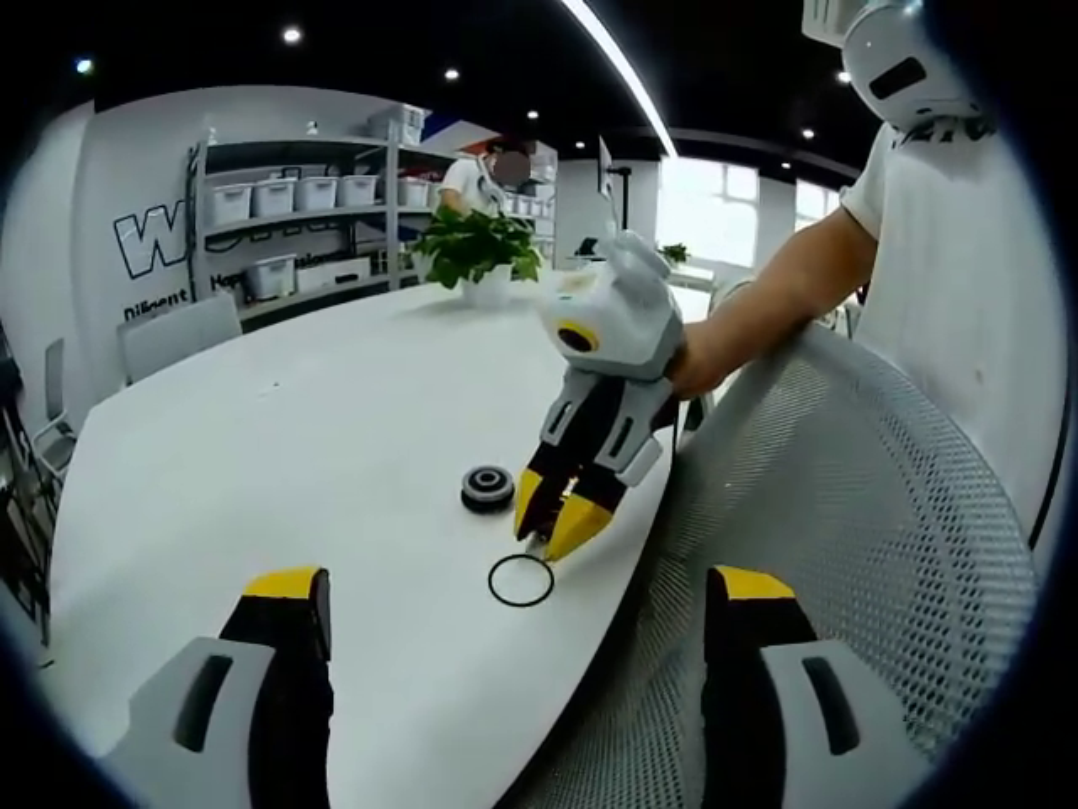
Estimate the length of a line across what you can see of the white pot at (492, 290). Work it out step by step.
Actual size ~ 13.9 cm
Edge pixels: (462, 286), (511, 286)
Size in pixels = 511 - 462 = 49 px
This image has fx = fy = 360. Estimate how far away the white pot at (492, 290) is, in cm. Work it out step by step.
Distance = focal length * actual size / size in pixels = 360 * 13.9 / 49 = 102.1 cm
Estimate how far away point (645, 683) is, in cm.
15.5
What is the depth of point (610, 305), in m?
0.182
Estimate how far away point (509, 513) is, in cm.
28.1
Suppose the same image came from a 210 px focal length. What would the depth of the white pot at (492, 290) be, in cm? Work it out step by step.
Distance = focal length * actual size / size in pixels = 210 * 13.9 / 49 = 59.6 cm
